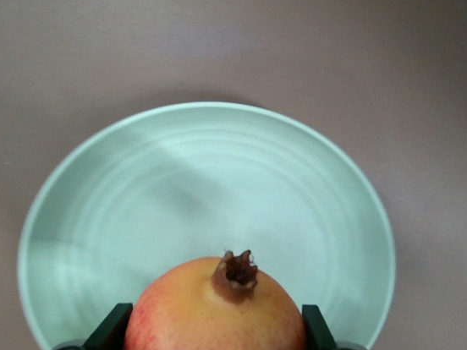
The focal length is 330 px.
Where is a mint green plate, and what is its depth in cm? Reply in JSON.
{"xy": [205, 186], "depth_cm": 20.5}
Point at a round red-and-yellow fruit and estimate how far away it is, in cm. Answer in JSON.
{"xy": [213, 339], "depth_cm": 10.8}
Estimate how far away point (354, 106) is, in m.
0.201
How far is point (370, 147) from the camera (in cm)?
20.9
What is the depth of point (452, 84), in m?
0.201
